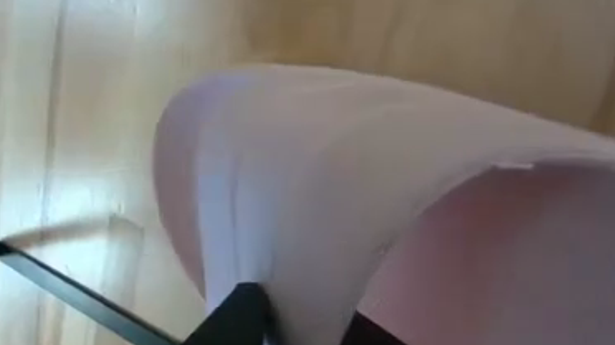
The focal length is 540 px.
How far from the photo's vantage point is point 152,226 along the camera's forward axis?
23.2 cm

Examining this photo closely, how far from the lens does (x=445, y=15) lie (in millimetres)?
178

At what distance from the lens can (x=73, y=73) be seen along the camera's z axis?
25.5 centimetres

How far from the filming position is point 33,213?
0.271 metres

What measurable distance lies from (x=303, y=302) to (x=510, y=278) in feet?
0.315

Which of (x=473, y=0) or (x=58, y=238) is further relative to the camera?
(x=58, y=238)

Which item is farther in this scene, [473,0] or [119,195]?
[119,195]

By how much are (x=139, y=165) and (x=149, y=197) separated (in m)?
0.015

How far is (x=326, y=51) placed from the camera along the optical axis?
19.6 cm

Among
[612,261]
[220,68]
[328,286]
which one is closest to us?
[328,286]

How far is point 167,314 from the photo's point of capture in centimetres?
23.0

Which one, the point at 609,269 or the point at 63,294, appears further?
the point at 63,294

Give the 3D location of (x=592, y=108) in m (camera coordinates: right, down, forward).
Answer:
(0.077, -0.017, 0.161)

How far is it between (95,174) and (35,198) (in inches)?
1.98

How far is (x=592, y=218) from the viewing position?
154mm

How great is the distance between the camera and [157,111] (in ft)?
0.756

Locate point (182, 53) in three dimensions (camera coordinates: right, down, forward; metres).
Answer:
(-0.053, -0.050, 0.224)

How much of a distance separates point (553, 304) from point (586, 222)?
2.5 centimetres

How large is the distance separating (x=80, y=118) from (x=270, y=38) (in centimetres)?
11.0

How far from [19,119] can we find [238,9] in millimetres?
147

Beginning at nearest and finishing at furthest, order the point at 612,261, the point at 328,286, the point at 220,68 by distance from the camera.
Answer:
the point at 328,286 < the point at 612,261 < the point at 220,68

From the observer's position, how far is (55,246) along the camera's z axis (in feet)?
0.866

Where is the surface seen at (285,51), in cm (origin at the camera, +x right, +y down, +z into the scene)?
(-0.9, -4.4, 20.3)
